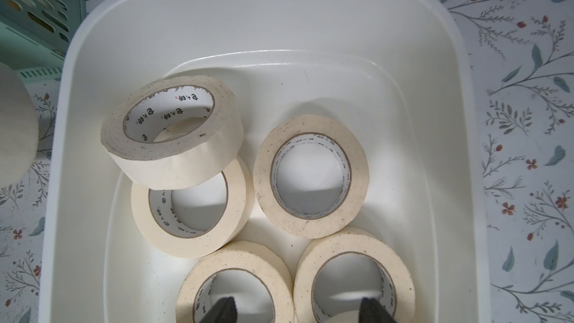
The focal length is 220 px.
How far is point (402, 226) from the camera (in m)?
0.253
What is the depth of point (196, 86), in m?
0.235
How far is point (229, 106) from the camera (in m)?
0.209
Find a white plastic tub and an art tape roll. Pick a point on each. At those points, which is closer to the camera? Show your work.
White plastic tub: at (360, 56), depth ≈ 26.7 cm
Art tape roll: at (306, 129), depth ≈ 22.9 cm
Compare the depths: 22.9 < 26.7
Closer: art tape roll
